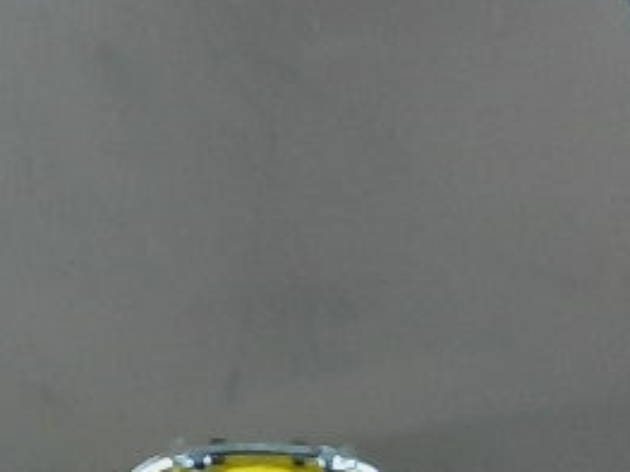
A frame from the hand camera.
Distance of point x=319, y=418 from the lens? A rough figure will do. Around 0.31 meters
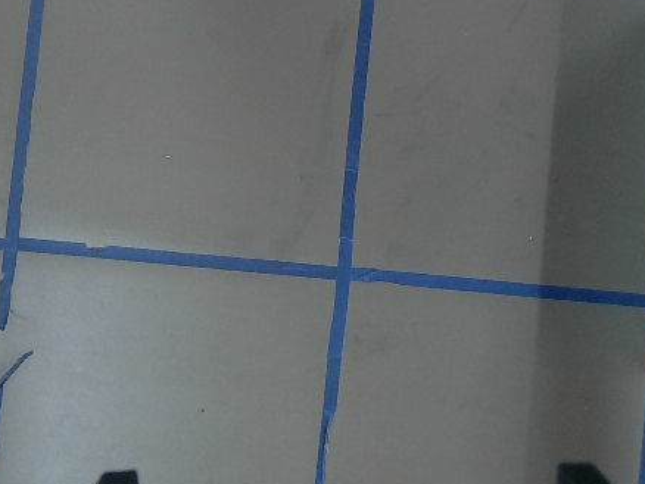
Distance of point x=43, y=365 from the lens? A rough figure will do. Around 0.50 meters
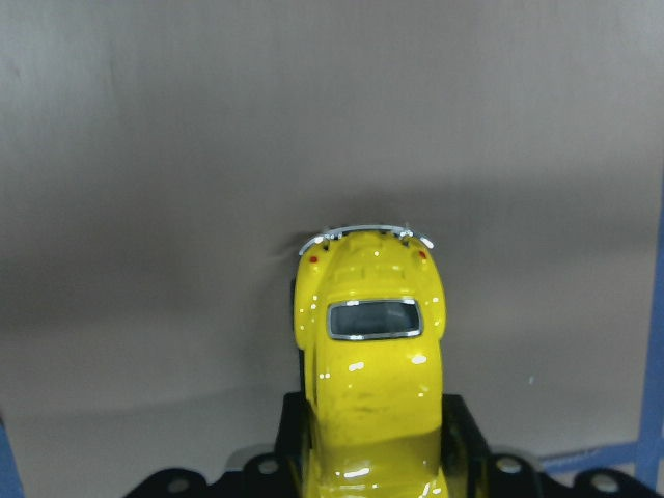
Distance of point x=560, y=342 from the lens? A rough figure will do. Around 0.18 meters
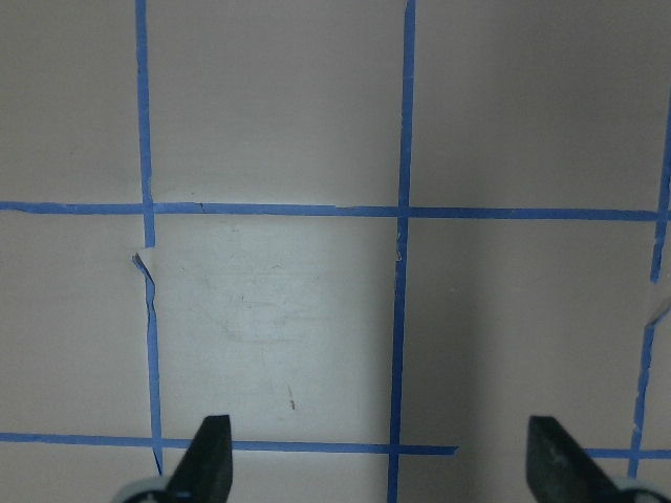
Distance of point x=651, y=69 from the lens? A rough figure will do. Around 0.43 meters
